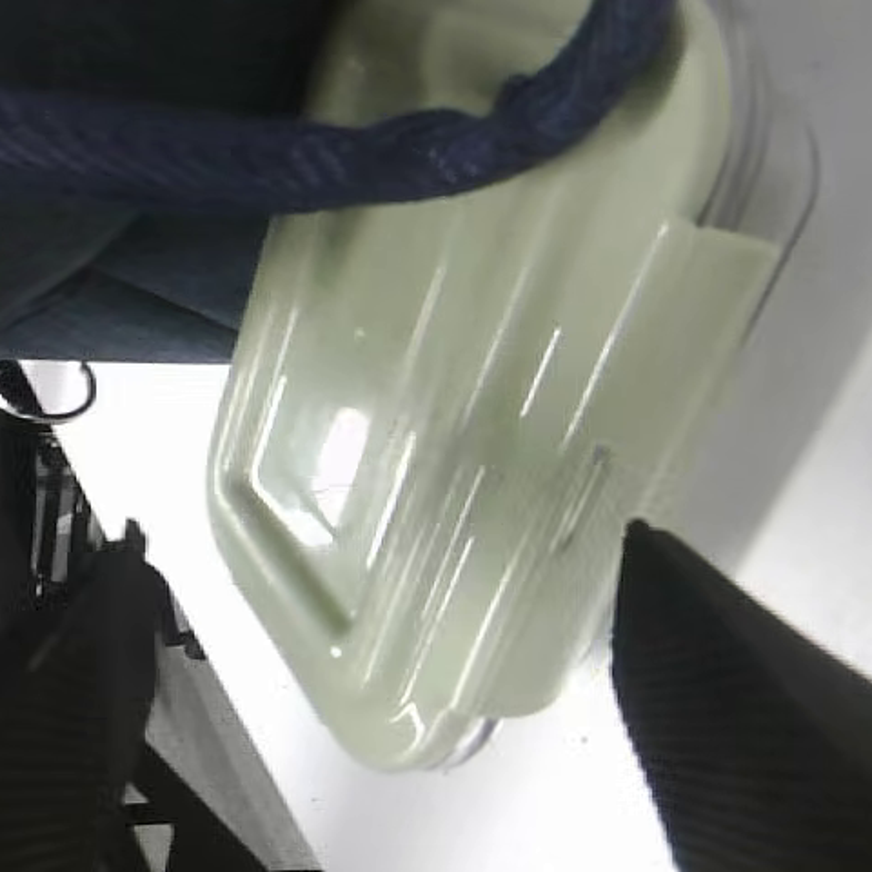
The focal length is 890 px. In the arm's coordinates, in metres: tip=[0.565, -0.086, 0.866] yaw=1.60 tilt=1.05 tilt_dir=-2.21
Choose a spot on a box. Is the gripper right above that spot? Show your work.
Box: at (498, 398)
Where the gripper would land: (550, 579)
Gap right in the picture: about -0.003 m
Gap up in the picture: about 0.029 m
Picture right, in the arm's axes = (cos(yaw), sin(yaw)) = (cos(1.60), sin(1.60)) = (-0.029, 1.000)
Picture up, in the arm's axes = (-sin(yaw), cos(yaw)) = (-1.000, -0.029)
Move = gap right * picture right + gap up * picture up = -0.003 * (-0.029, 1.000) + 0.029 * (-1.000, -0.029) = (-0.029, -0.004) m
Target = tip + move = (0.565, -0.086) + (-0.029, -0.004) = (0.536, -0.090) m
Length of the move = sqrt((-0.029)^2 + (-0.004)^2) = 0.029 m
Lined up (within 0.02 m)? 0.029 >= 0.02, so no
